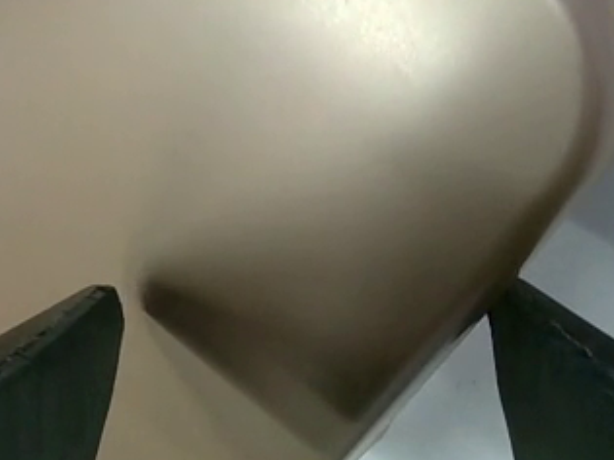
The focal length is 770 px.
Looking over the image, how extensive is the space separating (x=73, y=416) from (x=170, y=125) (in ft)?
0.165

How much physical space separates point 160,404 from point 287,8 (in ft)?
0.300

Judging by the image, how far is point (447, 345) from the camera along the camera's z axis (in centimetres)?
12.2

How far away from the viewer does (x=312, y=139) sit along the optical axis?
0.384 feet

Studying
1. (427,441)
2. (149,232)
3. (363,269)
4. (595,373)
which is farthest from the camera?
(427,441)

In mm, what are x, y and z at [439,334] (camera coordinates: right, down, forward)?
(20, 16, 117)

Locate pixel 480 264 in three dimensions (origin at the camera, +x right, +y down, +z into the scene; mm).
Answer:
(24, 5, 108)

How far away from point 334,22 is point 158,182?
0.049 meters

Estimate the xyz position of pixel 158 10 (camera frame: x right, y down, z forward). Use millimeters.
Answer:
(-24, -36, 126)

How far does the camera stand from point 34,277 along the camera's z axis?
178 mm

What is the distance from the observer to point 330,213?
120 mm

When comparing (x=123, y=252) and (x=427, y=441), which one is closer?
(x=123, y=252)

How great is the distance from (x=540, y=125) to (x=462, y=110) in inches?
0.41

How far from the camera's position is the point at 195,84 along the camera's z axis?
0.417 ft

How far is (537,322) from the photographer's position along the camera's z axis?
0.119 m

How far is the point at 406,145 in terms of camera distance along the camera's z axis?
0.108 m

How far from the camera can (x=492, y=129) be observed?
100 mm

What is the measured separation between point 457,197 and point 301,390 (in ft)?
0.165

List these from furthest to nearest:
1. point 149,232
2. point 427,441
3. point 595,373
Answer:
point 427,441
point 149,232
point 595,373

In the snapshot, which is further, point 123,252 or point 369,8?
point 123,252

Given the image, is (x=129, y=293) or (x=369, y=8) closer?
(x=369, y=8)

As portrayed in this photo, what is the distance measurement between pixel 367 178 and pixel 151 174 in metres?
0.046

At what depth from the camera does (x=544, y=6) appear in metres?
0.092
